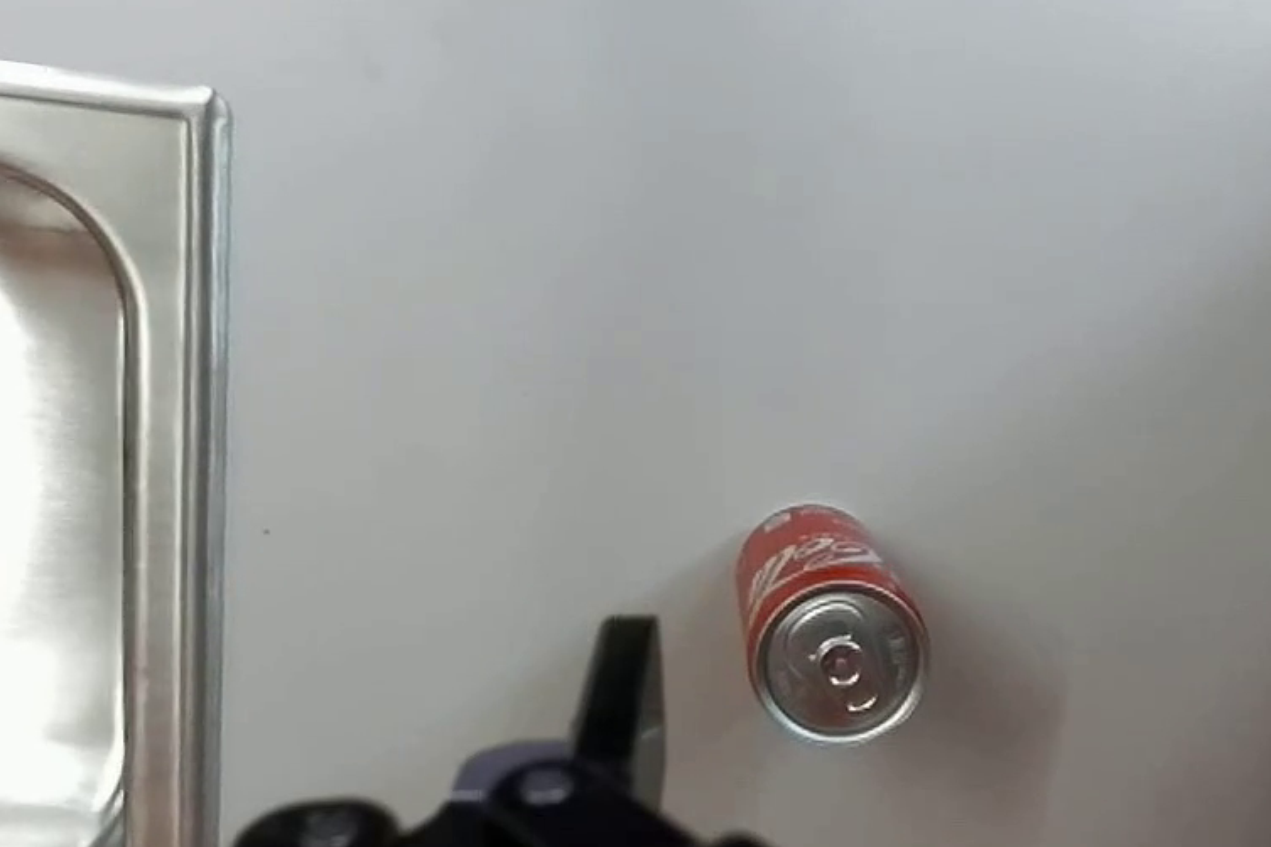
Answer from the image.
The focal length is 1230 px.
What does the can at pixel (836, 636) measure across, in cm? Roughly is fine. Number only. 5
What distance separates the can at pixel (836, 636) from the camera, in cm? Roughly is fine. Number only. 38
